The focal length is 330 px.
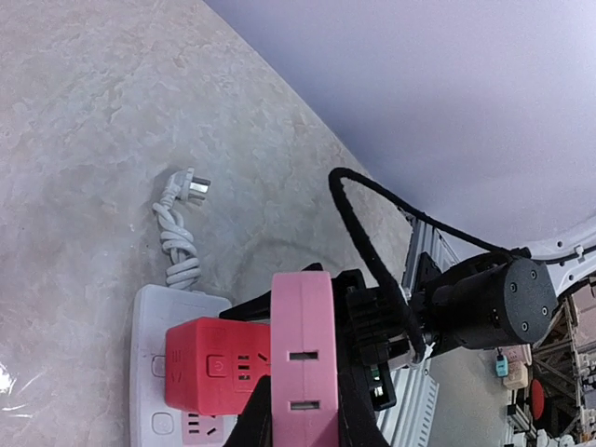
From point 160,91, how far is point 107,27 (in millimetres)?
130

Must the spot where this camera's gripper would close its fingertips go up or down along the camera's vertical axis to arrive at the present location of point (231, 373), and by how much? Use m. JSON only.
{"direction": "down", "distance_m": 0.038}

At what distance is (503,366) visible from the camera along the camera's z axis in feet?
2.05

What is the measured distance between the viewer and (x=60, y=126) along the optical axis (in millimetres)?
244

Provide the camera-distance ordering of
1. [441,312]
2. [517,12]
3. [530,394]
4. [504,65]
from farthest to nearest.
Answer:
1. [530,394]
2. [504,65]
3. [517,12]
4. [441,312]

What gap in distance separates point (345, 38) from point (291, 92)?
142 millimetres

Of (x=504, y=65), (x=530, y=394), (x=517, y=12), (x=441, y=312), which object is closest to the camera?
(x=441, y=312)

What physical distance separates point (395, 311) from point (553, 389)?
438.1 cm

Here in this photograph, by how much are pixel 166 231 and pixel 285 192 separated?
0.18m

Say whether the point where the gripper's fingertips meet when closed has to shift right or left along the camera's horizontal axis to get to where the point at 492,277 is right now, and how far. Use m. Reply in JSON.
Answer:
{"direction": "right", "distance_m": 0.119}

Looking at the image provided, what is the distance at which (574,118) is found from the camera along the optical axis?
0.42 m

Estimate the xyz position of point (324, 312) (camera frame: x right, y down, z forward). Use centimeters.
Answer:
(0.7, 2.3, 8.2)

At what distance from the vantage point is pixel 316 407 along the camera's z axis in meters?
0.07

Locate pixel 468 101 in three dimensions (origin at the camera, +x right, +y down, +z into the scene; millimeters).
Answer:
(297, -215, 495)

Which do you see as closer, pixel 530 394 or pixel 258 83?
pixel 258 83

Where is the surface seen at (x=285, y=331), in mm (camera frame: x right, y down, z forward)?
(-3, 27, 80)

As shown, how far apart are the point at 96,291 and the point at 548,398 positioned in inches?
153.53

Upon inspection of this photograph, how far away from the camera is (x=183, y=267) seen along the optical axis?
25.0cm

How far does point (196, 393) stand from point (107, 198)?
0.19 m

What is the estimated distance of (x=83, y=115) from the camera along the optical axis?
0.869 ft

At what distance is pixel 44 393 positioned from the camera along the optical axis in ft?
0.53

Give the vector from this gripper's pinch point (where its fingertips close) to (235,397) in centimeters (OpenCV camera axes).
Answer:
(-3.9, 5.1, 7.9)

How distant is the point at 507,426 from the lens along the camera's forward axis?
23.54 inches

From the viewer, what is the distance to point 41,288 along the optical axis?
0.19m

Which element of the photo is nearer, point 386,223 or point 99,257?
point 99,257

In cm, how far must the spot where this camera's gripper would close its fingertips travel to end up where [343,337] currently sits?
11.2

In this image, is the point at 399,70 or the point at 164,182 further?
the point at 399,70
